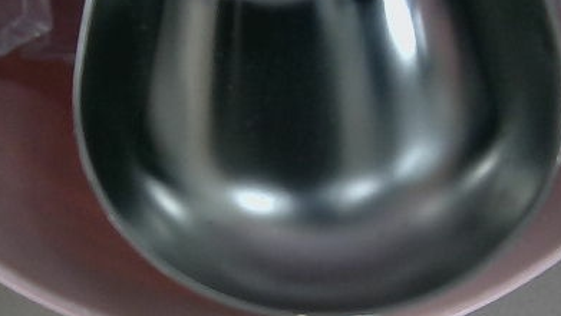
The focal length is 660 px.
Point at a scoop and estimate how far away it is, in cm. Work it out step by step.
Pixel: (322, 125)
Endpoints: (109, 212), (530, 212)
Size in the image = 530 - 109 = 421 px
Real size ≈ 9.0 cm
Distance from the camera = focal length · real size / size in the image = 660 · 9.0 / 421 = 14.1 cm
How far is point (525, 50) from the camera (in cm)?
15.1
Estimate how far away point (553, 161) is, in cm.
14.6
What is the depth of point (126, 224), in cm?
13.4
